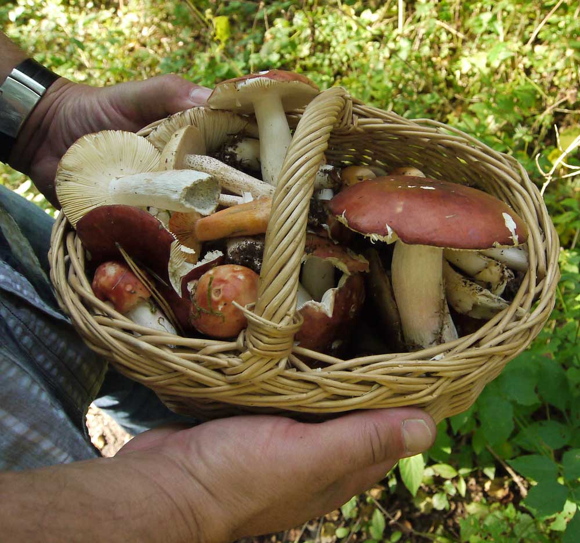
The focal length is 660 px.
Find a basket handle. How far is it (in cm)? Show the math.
Location: (288, 238)
Edge pixels: (258, 372), (323, 91)
Apparent size = sqrt((323 - 258)**2 + (372 - 91)**2) = 288 px
True size ~ 15.5 cm
Depth = focal length * true size / apparent size = 660 * 15.5 / 288 = 35.5 cm
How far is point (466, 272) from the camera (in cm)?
45.0
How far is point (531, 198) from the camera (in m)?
0.452
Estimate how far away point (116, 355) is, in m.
0.371
